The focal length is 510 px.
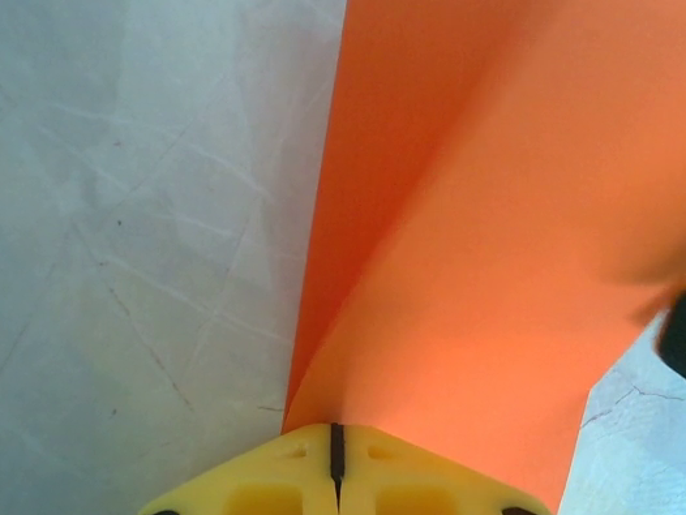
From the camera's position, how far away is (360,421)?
0.096m

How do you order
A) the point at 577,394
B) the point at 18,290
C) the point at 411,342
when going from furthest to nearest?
the point at 577,394 → the point at 411,342 → the point at 18,290

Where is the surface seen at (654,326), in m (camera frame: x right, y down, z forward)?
(0.094, 0.021, 0.156)

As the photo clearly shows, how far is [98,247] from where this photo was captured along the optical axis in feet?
0.203

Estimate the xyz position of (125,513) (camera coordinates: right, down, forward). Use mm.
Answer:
(-32, 38, 75)

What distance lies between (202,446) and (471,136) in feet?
0.224

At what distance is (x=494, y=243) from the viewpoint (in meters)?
0.101

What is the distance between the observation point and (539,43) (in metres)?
0.093

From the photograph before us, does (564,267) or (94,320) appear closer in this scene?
(94,320)

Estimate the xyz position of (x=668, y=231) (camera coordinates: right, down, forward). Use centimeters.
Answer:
(8.9, -0.7, 14.0)

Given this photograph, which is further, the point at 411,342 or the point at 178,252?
the point at 411,342

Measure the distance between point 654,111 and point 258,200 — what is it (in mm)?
99

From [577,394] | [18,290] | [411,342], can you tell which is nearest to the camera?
[18,290]

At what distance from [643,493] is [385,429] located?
0.158m

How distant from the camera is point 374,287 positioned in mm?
88

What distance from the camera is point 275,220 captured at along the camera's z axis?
7.4cm

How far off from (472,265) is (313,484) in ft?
0.170

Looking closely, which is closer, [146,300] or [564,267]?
[146,300]

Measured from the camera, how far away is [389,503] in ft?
0.226

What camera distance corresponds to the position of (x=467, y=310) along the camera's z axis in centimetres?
10.3

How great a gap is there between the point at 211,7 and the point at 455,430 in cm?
9.5

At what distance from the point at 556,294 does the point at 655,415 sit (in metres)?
0.098

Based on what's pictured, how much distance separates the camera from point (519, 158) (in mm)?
98
